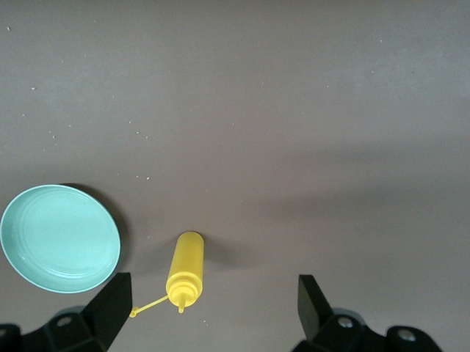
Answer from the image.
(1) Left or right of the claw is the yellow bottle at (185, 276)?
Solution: left
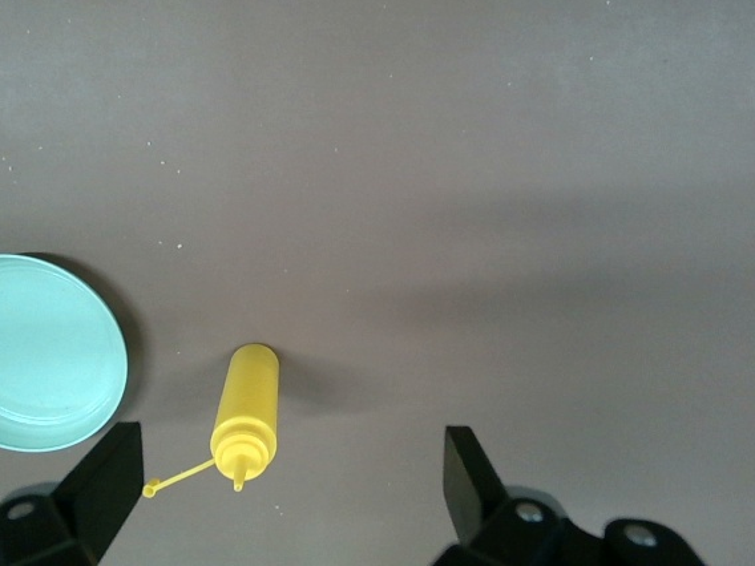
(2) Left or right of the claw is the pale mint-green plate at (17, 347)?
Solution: left
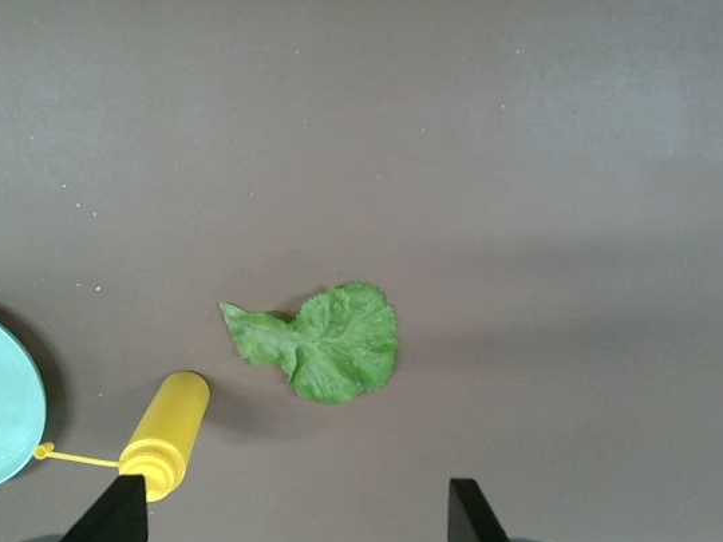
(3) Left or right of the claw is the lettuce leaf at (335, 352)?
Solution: right
